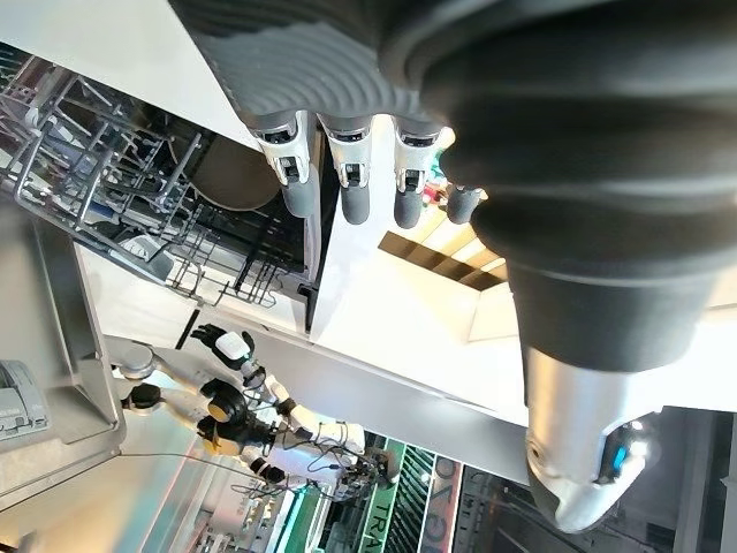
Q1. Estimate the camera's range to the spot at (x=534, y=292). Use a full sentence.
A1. The estimated depth of the spot at (x=534, y=292) from the camera is 7 cm.

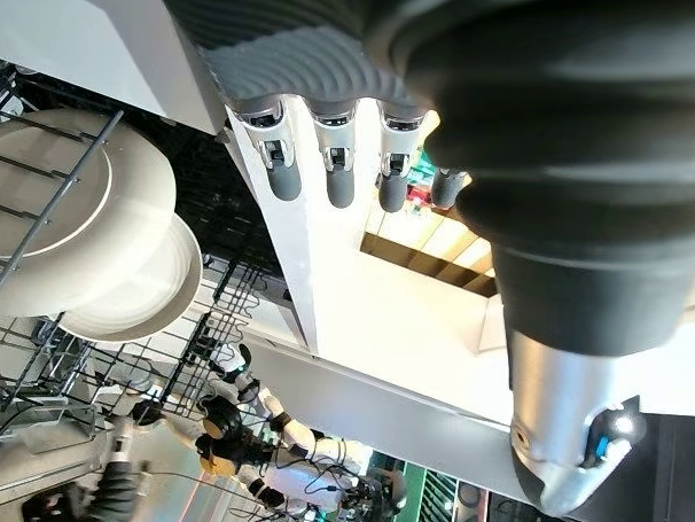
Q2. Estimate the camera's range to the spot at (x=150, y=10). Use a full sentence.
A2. The estimated depth of the spot at (x=150, y=10) from the camera is 19 cm.

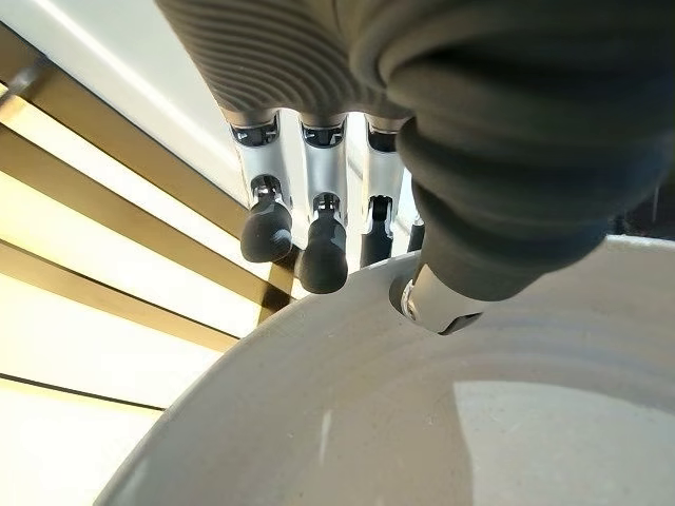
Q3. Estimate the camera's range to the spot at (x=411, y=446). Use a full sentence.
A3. The estimated depth of the spot at (x=411, y=446) from the camera is 13 cm.

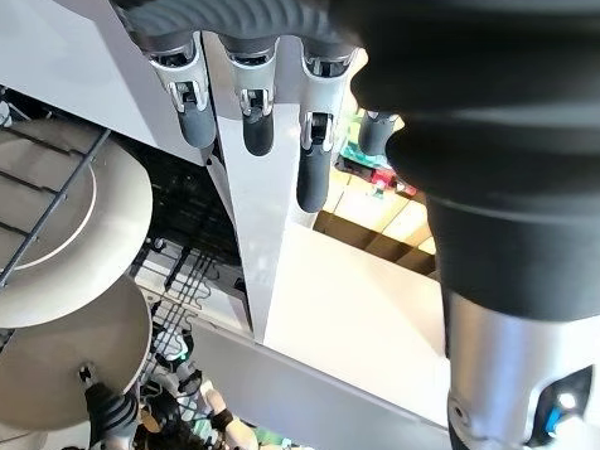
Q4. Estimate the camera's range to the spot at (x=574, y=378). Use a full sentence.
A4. The estimated depth of the spot at (x=574, y=378) from the camera is 9 cm.

